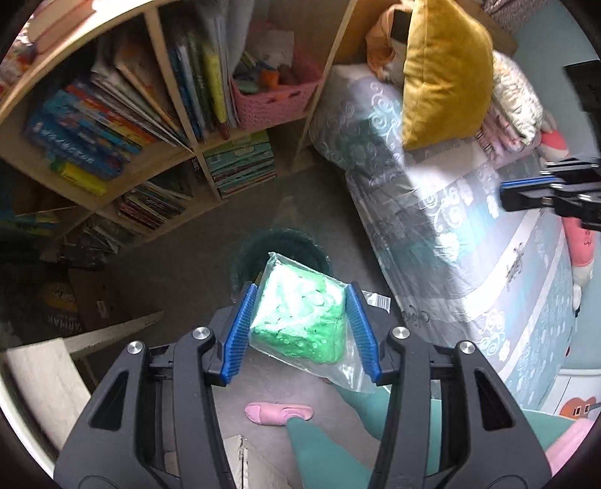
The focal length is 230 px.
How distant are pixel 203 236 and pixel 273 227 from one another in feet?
0.85

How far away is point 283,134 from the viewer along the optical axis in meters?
0.71

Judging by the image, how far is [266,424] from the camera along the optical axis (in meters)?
0.64

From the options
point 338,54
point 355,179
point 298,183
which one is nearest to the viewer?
point 338,54

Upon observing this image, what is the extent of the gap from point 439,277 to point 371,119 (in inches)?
16.43

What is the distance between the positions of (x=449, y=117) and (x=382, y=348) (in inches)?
19.81

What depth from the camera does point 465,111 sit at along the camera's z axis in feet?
1.18

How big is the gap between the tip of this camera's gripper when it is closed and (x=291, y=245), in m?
0.50

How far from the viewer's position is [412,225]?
0.52 m

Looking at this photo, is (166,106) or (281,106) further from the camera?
(281,106)

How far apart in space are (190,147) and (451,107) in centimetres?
55.1

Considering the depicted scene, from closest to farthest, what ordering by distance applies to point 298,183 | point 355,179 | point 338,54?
1. point 338,54
2. point 355,179
3. point 298,183

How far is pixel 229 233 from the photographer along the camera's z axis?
0.80 metres

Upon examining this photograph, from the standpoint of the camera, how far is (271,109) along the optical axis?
0.42 metres

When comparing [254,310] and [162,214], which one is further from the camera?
[162,214]

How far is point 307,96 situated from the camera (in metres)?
0.43

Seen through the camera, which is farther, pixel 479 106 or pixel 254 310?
pixel 479 106

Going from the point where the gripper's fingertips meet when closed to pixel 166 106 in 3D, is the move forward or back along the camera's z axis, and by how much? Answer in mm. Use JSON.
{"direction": "forward", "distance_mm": 165}

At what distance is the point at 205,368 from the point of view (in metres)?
0.06

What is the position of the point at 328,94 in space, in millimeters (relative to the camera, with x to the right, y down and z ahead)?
(74, -389, 550)

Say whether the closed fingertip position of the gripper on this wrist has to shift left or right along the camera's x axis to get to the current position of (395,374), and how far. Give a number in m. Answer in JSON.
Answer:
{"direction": "right", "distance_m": 0.031}

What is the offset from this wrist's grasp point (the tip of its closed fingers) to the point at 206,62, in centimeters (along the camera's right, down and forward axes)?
(-14.2, -29.7, 12.4)

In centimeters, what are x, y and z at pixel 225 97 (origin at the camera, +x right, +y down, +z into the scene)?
(-13.6, -24.9, 34.6)

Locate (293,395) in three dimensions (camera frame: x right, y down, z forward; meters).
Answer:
(-0.028, 0.590, 0.716)

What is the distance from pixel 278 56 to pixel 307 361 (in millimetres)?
571

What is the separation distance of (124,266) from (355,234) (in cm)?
91.0

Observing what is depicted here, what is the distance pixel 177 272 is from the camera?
2.396 ft
